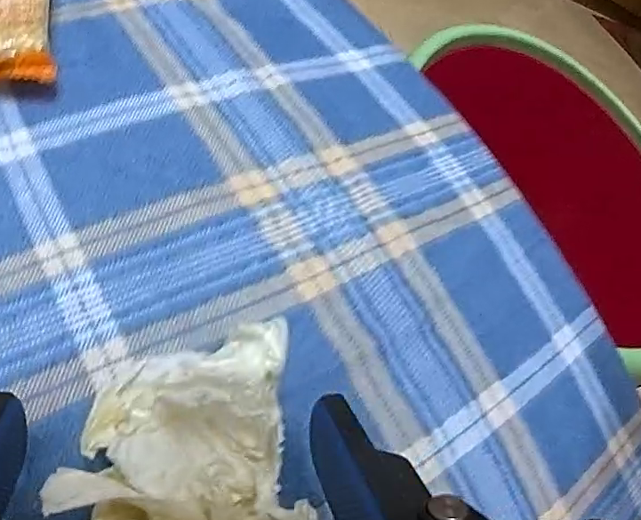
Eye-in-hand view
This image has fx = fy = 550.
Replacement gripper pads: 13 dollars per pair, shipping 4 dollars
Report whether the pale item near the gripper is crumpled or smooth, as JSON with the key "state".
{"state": "crumpled"}
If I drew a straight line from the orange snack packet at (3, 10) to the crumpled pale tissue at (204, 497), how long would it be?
It comes to 186 millimeters.
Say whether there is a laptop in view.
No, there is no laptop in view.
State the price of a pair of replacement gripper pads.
13 dollars per pair
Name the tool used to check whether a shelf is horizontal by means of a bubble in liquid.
A spirit level
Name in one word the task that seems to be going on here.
Tidying
